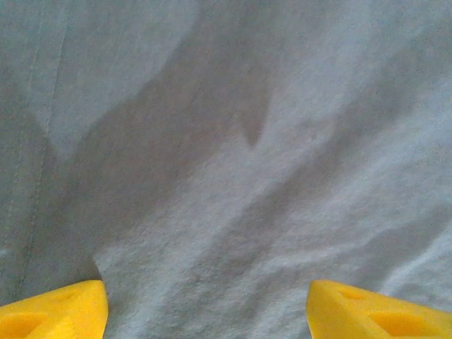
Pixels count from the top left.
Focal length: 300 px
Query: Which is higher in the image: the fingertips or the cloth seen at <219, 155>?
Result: the cloth seen at <219, 155>
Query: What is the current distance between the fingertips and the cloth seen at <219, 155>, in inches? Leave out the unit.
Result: 1.9
